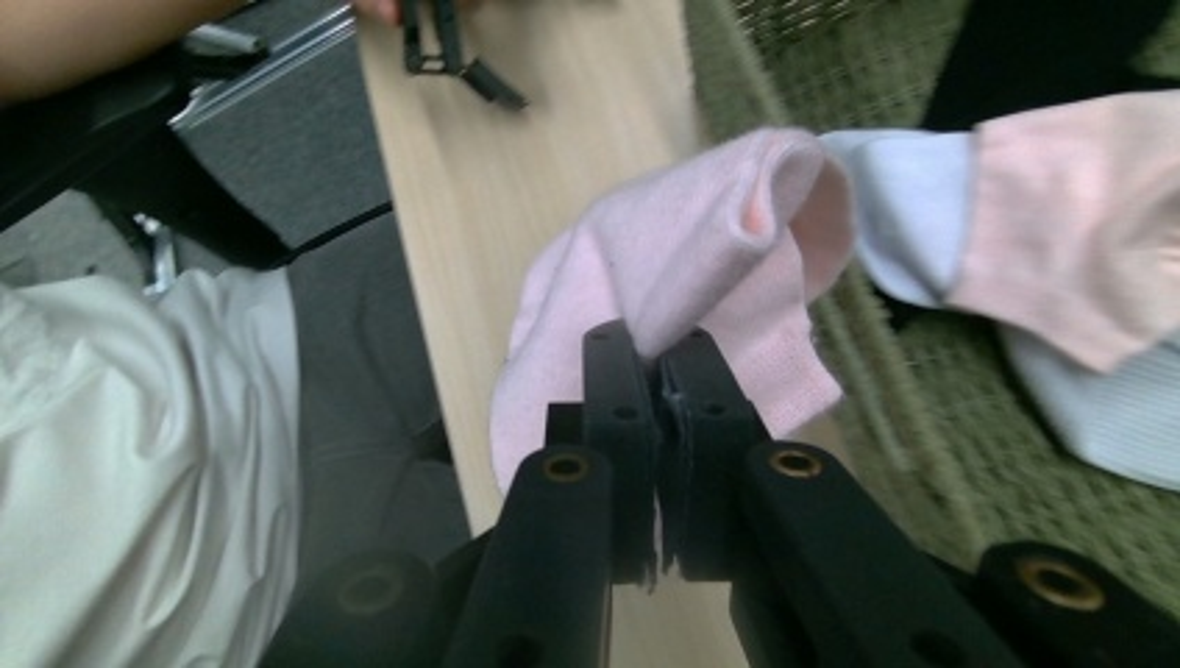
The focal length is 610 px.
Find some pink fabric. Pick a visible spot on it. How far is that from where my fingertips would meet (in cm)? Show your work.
Where the fingertips would meet: pixel (636, 380), depth ≈ 11.2 cm
Pink fabric: pixel (1070, 257), depth ≈ 23.6 cm
Ahead = object depth - fingertip depth = 23.6 - 11.2 = 12.4 cm
Right of the fingertips ≈ 18.1 cm
Down from the fingertips ≈ -3.9 cm
Distance = sqrt(ahead^2 + right^2 + down^2) = sqrt(12.4^2 + 18.1^2 + (-3.9)^2) = 22.3 cm
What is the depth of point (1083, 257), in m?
0.234
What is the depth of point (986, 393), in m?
0.270
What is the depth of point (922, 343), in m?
0.281
